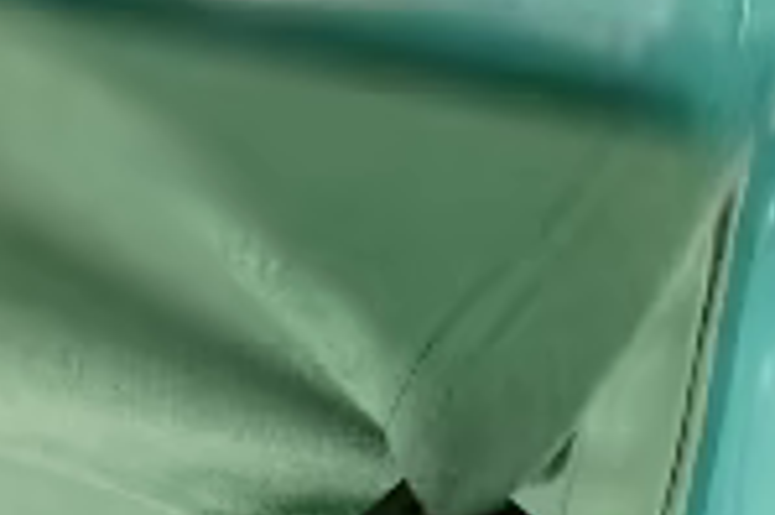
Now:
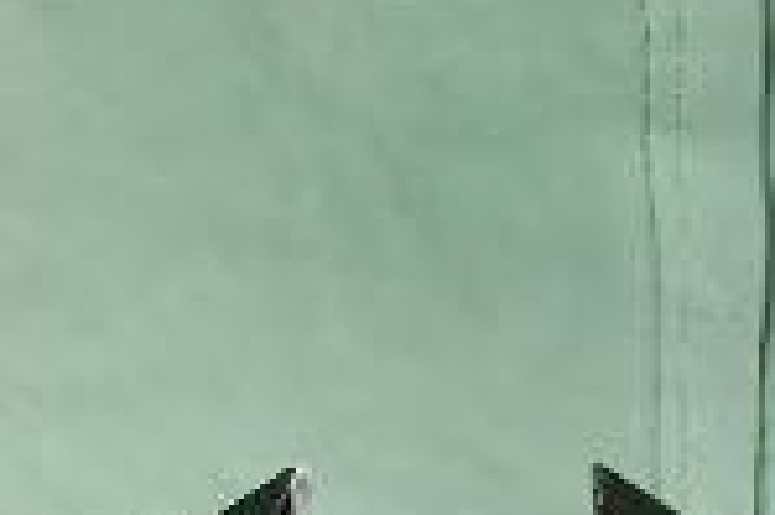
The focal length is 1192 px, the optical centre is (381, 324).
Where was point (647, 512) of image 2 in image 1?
on the gripper
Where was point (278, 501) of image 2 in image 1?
on the gripper
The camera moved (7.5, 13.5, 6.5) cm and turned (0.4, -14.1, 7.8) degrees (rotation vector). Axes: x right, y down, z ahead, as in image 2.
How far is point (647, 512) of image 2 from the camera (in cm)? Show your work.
Match in image 1: it moves with the camera, so can't triangulate
Depth by eye ≈ 15.3 cm
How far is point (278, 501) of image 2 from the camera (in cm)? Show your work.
Match in image 1: it moves with the camera, so can't triangulate
Depth by eye ≈ 15.5 cm
